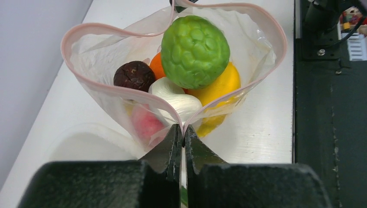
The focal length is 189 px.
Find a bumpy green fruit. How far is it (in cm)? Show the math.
Position in the image: (194, 51)
Edge pixels: (165, 31), (220, 75)
Span in the image = √((220 - 165)² + (75 - 31)²) = 70 px
Real span ≈ 6.8 cm
Depth = focal length × real span / span in the image = 189 × 6.8 / 70 = 18.4 cm
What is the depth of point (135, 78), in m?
0.218
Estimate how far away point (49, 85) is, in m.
0.636
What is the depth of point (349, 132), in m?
0.337
